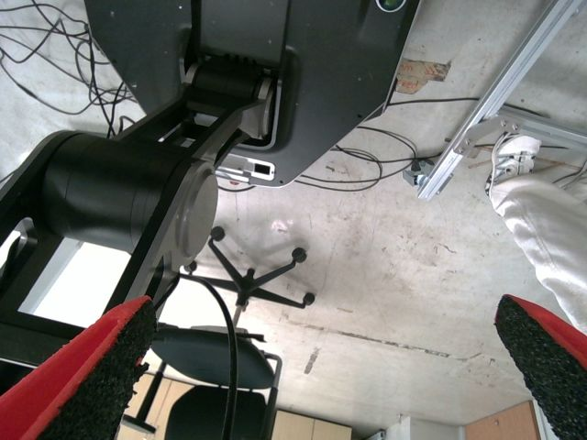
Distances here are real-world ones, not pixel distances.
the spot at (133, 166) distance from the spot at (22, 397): 34 cm
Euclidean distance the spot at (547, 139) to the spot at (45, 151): 107 cm
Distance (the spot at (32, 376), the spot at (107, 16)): 82 cm
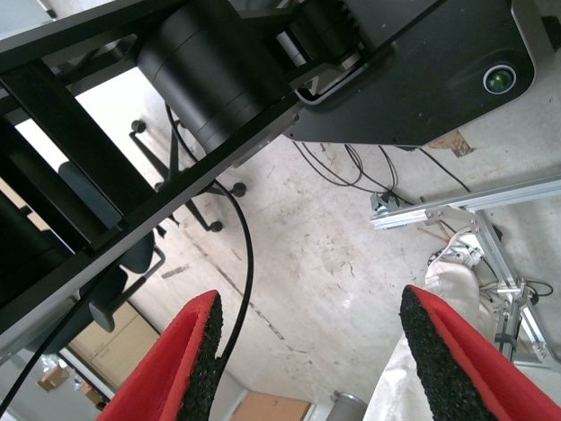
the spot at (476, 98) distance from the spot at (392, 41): 20 cm
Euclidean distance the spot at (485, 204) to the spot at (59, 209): 99 cm
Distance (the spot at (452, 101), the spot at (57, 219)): 70 cm
